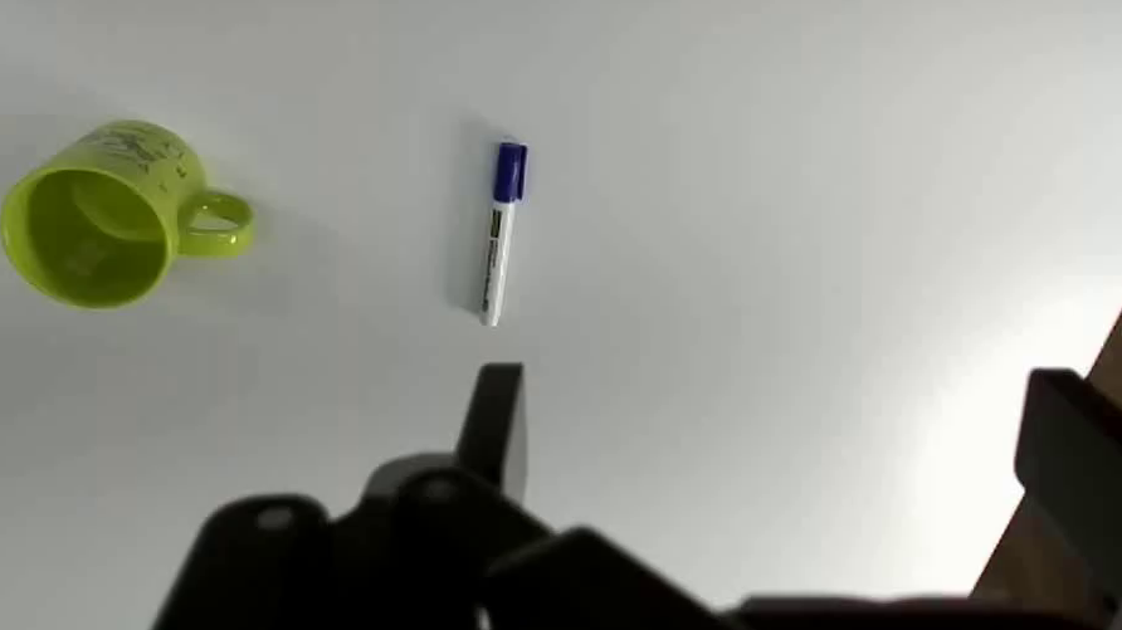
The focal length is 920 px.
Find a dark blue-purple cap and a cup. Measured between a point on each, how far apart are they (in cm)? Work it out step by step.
Dark blue-purple cap: at (513, 151), depth: about 60.2 cm
Cup: at (99, 243), depth: about 57.2 cm
Gap in the image plane: about 26.0 cm
Depth gap = 60.2 - 57.2 = 3.0 cm
Total distance = sqrt(gap in the image plane^2 + depth gap^2) = sqrt(26.0^2 + 3.0^2) = 26.2 cm
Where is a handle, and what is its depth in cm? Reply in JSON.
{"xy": [205, 243], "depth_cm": 52.8}
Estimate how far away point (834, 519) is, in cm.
79.2
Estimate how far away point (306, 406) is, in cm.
67.3
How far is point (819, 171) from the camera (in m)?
0.651
